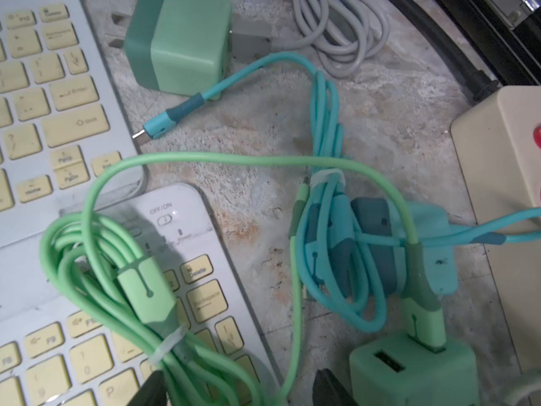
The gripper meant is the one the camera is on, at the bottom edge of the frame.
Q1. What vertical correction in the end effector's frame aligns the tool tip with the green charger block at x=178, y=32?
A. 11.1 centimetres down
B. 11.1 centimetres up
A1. B

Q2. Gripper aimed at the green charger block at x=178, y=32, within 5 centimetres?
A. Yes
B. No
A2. B

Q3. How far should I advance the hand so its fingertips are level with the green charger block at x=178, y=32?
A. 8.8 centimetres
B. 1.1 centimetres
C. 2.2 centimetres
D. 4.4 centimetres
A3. A

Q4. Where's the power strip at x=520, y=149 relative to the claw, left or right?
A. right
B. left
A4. A

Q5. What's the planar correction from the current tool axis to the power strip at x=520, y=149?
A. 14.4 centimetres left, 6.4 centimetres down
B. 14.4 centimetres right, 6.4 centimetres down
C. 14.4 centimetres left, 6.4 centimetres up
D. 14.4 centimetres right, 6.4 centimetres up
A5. D

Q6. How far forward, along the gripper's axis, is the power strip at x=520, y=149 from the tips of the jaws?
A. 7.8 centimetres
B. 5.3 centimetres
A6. A

